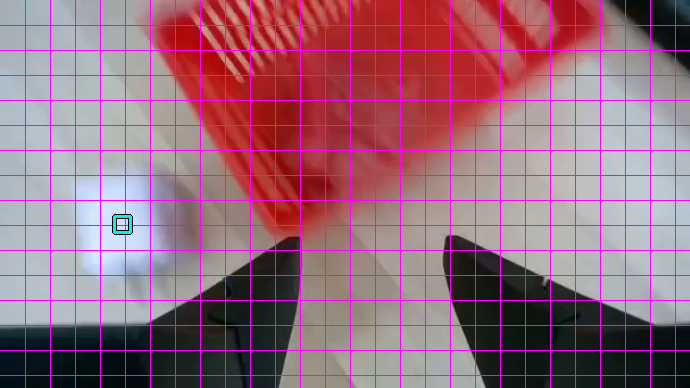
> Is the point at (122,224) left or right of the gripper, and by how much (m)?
Close to 0.112 m left.
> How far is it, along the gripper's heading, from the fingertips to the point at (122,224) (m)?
0.048 m more.
